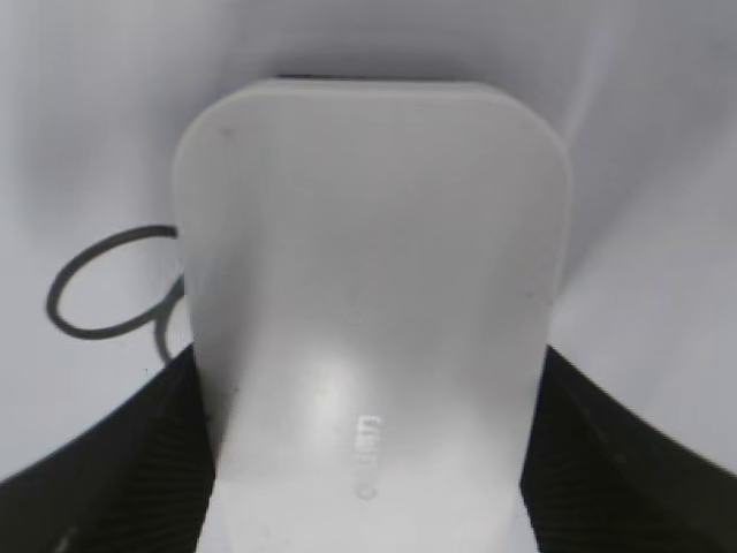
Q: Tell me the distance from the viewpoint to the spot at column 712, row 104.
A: 11.8 cm
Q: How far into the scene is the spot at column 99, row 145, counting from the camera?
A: 12.0 cm
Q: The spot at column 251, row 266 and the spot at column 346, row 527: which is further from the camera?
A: The spot at column 346, row 527
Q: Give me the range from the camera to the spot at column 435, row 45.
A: 11.1 cm
